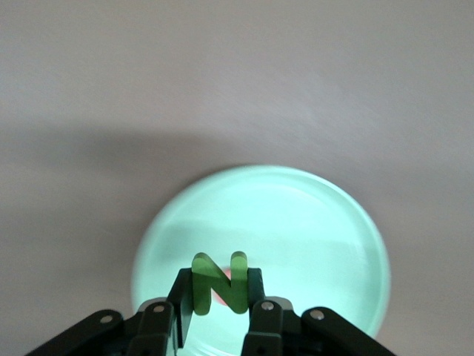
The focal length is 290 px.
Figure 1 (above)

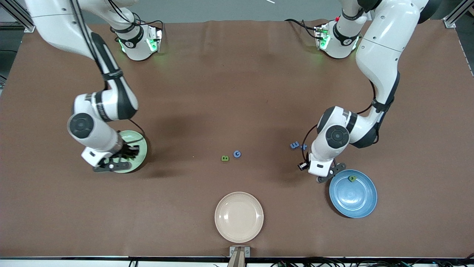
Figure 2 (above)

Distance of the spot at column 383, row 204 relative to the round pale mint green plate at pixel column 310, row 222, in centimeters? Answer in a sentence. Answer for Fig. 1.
distance from the round pale mint green plate at pixel column 310, row 222 to the spot at column 383, row 204 is roughly 6.7 centimetres
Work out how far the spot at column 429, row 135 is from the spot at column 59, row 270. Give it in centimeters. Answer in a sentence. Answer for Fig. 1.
In the real scene, the spot at column 429, row 135 and the spot at column 59, row 270 are separated by 33.0 centimetres, point to point.
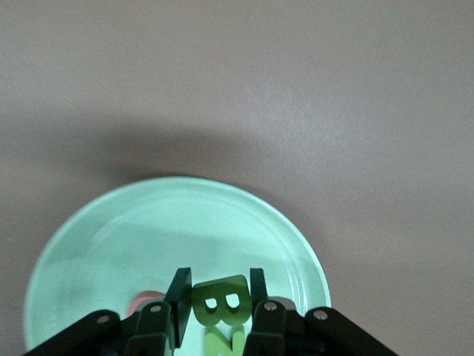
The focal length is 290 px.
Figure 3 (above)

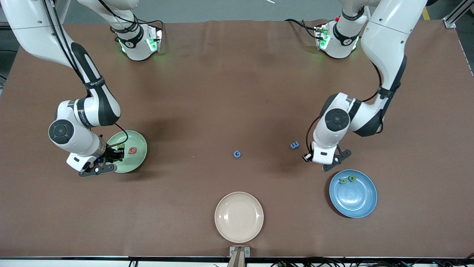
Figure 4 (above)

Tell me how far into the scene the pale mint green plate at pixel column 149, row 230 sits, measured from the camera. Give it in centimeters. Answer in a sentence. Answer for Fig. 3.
The picture puts the pale mint green plate at pixel column 149, row 230 at a depth of 19.6 centimetres.
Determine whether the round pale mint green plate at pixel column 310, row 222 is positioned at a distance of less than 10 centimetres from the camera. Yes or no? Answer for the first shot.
no
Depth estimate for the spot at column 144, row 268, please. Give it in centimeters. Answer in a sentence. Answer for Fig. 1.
The spot at column 144, row 268 appears at a camera distance of 21.5 centimetres.
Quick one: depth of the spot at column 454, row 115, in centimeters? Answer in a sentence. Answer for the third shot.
The spot at column 454, row 115 lies at roughly 20.2 centimetres from the camera.
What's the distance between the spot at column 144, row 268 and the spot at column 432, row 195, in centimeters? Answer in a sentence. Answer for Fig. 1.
The actual distance between the spot at column 144, row 268 and the spot at column 432, row 195 is close to 24.6 centimetres.
